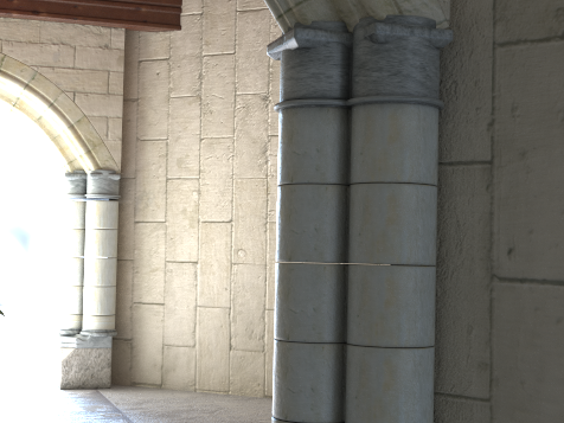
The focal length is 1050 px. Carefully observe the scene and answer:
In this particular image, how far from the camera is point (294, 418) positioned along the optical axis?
120 inches

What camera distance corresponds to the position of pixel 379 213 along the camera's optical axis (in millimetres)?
2966

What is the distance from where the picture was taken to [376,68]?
2993mm

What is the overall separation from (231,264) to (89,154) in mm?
1467

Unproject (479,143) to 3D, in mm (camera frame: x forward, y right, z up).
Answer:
(3045, 573, 196)

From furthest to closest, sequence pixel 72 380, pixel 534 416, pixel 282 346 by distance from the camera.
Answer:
1. pixel 72 380
2. pixel 282 346
3. pixel 534 416

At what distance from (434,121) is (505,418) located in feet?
2.84

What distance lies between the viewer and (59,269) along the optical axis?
403 inches

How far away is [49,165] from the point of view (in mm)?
10234

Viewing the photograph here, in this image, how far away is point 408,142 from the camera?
2968 mm

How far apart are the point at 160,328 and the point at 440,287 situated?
18.7 feet

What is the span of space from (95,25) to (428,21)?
5.92m

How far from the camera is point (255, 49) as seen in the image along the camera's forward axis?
8.31m

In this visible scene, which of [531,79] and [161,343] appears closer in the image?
[531,79]

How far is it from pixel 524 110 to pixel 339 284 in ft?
2.38

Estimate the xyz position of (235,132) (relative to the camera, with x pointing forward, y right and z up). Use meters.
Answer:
(8.36, -0.37, 0.63)

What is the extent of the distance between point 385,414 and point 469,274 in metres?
0.48

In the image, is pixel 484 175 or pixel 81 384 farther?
pixel 81 384

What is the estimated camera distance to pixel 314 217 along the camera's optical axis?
3.06m

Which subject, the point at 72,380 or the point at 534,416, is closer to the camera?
the point at 534,416

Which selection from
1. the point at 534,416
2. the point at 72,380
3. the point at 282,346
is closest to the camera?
the point at 534,416

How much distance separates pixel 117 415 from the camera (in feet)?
23.1

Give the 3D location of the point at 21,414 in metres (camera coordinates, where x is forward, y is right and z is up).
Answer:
(7.00, -1.74, -1.35)
